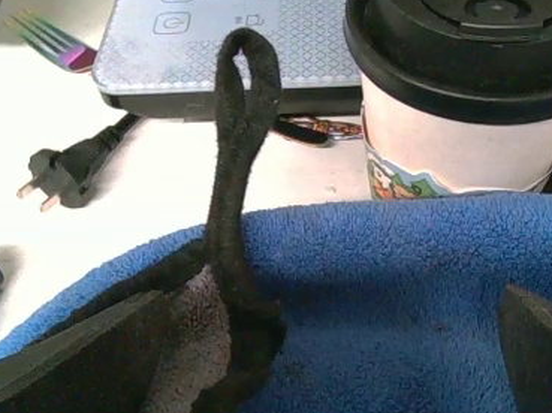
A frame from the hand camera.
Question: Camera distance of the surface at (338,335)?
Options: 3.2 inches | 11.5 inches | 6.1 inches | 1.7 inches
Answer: 6.1 inches

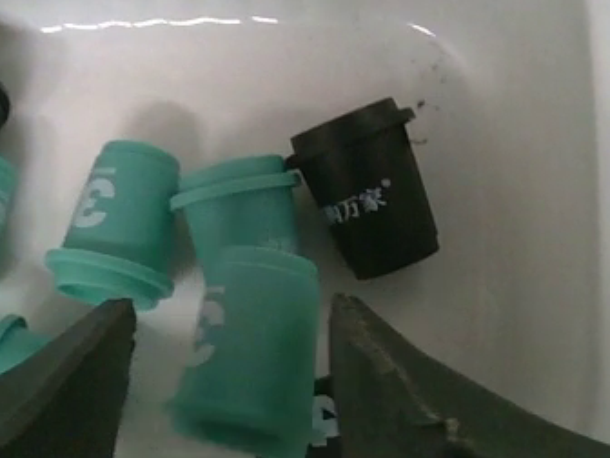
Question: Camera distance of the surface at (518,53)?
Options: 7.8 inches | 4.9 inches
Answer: 7.8 inches

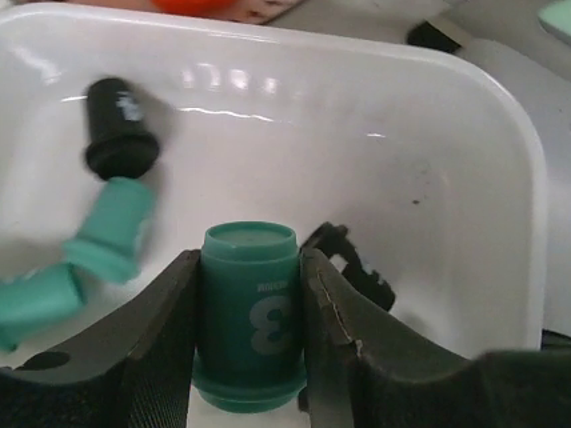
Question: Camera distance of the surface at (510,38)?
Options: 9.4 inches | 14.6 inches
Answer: 9.4 inches

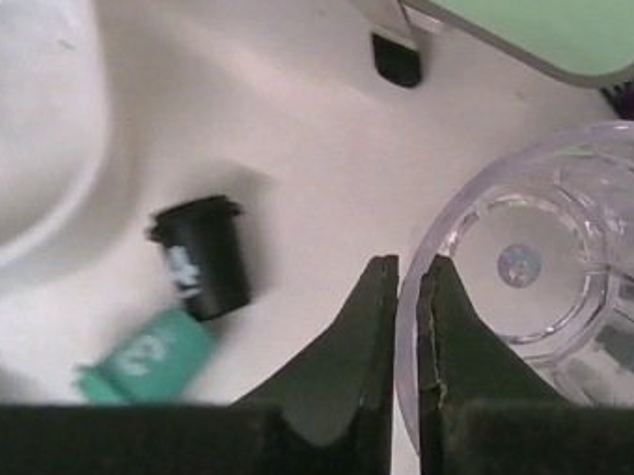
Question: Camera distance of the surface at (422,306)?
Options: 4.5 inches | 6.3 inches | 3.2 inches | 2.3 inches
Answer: 4.5 inches

